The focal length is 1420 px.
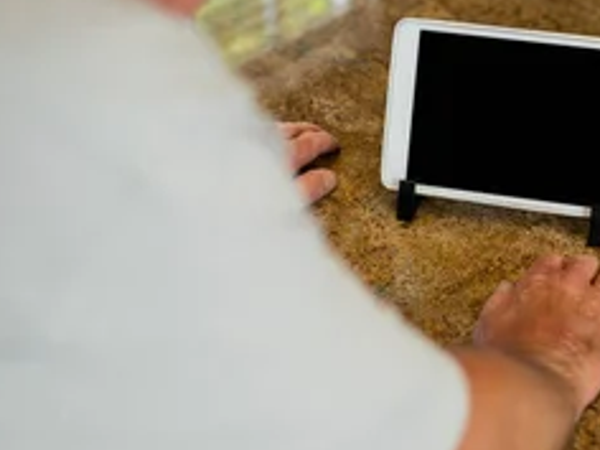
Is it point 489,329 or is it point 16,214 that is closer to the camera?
point 16,214

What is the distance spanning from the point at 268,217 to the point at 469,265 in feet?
1.53

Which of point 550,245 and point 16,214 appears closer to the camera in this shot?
point 16,214

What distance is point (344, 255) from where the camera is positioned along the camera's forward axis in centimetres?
116

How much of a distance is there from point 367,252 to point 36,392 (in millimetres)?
508

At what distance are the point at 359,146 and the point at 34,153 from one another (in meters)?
0.68

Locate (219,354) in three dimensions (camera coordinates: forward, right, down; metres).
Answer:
(0.67, -0.04, 0.06)

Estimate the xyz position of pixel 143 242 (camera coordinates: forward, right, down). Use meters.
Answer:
(0.66, -0.07, 0.01)

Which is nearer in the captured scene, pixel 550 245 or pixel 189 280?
pixel 189 280

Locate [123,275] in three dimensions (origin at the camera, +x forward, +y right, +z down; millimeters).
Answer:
(660, -80, 23)

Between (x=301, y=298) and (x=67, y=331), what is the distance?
110 mm

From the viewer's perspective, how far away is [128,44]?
2.20 ft

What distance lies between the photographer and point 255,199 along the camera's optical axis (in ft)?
2.25

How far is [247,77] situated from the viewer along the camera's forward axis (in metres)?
1.43

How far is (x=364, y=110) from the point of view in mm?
1358

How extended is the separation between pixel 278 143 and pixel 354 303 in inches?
3.8

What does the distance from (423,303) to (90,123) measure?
492 millimetres

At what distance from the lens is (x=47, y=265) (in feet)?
2.15

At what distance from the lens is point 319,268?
71 cm

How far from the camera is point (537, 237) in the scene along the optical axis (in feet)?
3.79

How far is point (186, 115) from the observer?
0.67 metres
